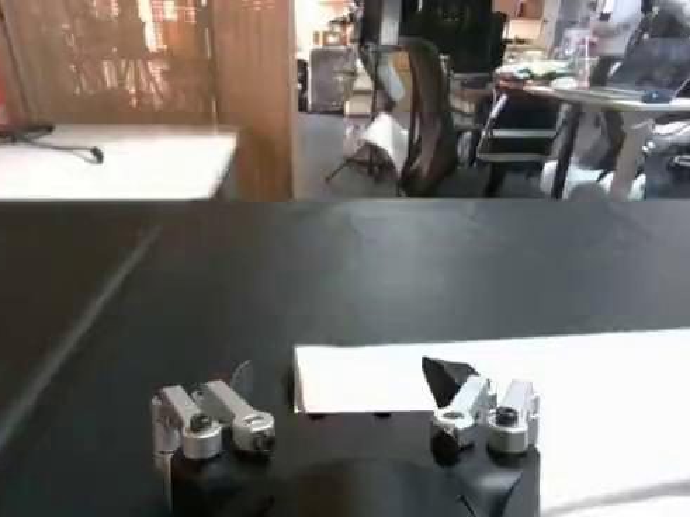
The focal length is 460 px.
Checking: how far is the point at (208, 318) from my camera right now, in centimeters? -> 36.7 cm.
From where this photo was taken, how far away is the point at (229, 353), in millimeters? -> 328 mm.
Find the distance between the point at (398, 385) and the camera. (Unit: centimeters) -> 29.2 cm.
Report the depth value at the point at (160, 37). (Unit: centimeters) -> 117.5 cm.
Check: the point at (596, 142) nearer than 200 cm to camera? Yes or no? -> No.
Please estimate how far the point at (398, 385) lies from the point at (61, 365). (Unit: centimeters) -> 23.0 cm.
